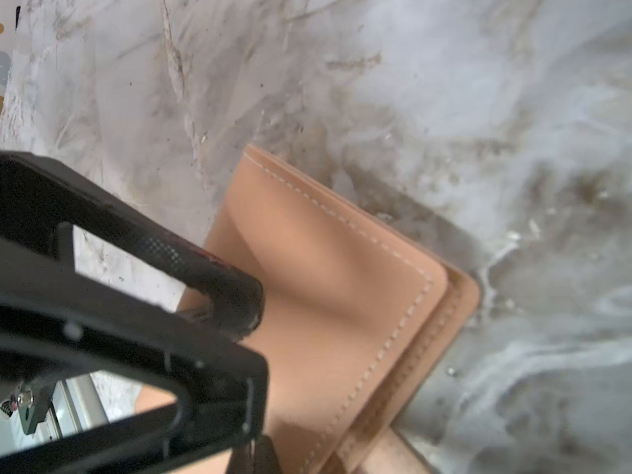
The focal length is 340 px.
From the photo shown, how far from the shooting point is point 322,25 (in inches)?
4.66

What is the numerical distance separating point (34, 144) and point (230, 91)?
10.77 inches

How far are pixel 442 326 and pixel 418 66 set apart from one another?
0.208ft

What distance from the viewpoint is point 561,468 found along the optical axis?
76 mm

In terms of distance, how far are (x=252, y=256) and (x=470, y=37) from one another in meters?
0.076

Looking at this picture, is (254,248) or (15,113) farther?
(15,113)

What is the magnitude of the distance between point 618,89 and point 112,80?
0.232 meters

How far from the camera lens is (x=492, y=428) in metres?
0.082

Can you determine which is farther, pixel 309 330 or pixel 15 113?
pixel 15 113

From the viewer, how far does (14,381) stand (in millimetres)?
87

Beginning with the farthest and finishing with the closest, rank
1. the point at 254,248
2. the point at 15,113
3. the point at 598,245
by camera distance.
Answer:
the point at 15,113, the point at 254,248, the point at 598,245

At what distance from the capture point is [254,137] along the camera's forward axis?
0.427 feet

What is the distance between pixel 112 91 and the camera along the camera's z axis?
0.662 feet

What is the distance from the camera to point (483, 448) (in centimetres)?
8.2

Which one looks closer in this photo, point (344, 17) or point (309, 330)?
point (309, 330)

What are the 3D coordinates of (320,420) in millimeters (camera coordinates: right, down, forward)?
(1, 44, 87)

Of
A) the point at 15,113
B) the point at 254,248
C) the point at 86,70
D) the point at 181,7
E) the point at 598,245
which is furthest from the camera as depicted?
the point at 15,113

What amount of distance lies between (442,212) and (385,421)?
1.99 inches

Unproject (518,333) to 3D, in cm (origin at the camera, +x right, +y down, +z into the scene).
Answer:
(4.2, 2.0, 8.2)

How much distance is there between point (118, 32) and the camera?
0.662ft

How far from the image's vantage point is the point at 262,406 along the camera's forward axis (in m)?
0.058

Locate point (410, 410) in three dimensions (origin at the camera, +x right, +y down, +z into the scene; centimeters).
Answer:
(2.3, 4.2, 9.1)

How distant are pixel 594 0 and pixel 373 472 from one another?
10.9cm
